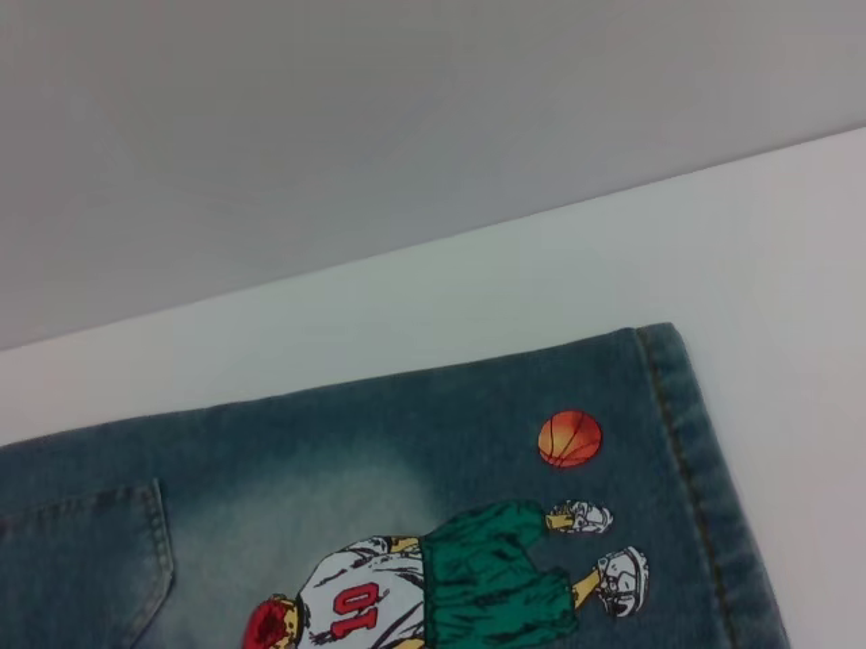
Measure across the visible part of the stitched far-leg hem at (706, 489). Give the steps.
Actual size ≈ 1.6 cm
Edge pixels: (687, 496), (732, 482)
Size in pixels = √((732 − 687)² + (496 − 482)²) = 47 px
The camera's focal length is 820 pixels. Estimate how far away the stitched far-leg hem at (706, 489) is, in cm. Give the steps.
Depth = focal length × actual size ÷ size in pixels = 820 × 1.6 ÷ 47 = 27.9 cm
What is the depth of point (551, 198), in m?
0.443
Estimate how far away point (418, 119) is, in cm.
40.8
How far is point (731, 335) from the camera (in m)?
0.332
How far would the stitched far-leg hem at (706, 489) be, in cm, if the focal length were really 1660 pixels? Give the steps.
Depth = focal length × actual size ÷ size in pixels = 1660 × 1.6 ÷ 47 = 56.5 cm
